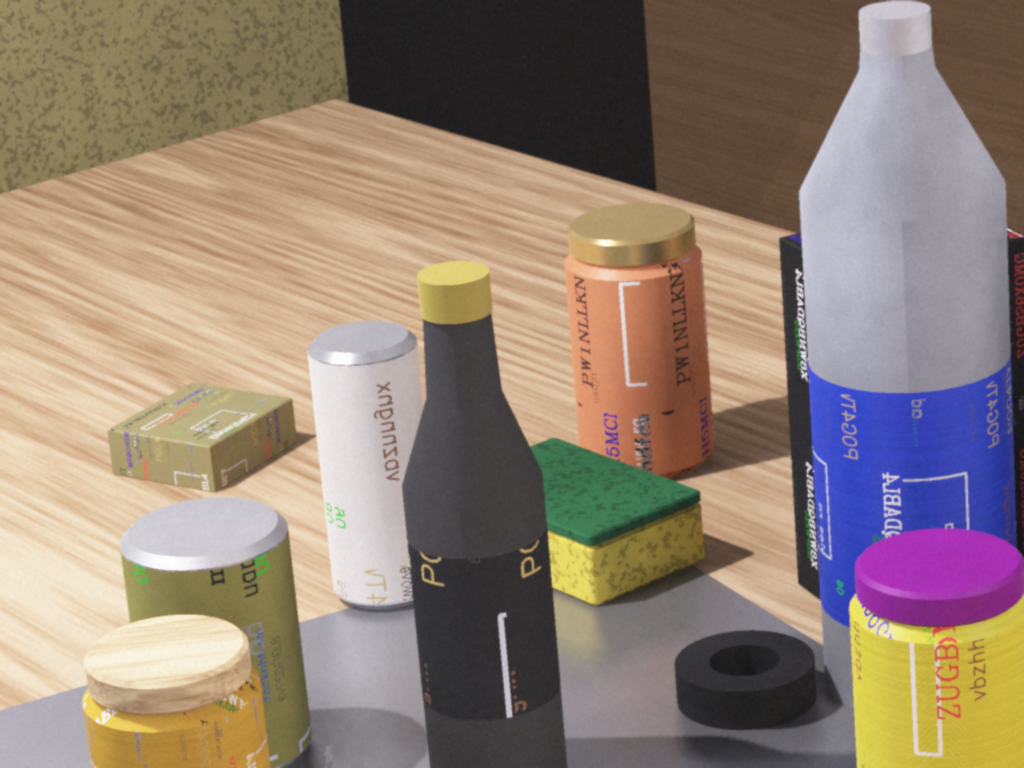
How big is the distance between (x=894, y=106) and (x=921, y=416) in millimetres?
133

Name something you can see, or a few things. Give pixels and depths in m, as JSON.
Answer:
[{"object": "jar", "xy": [939, 651], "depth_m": 1.324}]

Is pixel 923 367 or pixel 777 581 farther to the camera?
pixel 777 581

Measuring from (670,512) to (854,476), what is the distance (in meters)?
0.199

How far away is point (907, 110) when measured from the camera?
1.387 m

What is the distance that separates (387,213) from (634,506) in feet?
2.102

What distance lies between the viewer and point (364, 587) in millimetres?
1613

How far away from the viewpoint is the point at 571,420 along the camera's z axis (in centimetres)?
183.7

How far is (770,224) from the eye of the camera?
4788 mm

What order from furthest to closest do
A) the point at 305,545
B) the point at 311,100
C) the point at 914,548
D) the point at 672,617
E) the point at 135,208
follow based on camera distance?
1. the point at 311,100
2. the point at 135,208
3. the point at 305,545
4. the point at 672,617
5. the point at 914,548

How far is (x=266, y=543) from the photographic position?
143.3cm

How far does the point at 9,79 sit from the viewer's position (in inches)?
91.21

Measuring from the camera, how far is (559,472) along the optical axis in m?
1.668

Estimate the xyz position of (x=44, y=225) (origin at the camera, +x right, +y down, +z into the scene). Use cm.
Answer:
(-31.8, -10.8, 225.6)

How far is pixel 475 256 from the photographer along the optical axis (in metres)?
2.119

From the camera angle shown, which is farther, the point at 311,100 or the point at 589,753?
the point at 311,100

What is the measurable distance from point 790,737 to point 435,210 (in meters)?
0.824

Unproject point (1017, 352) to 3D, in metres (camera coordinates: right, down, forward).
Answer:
(0.234, -0.015, 1.535)
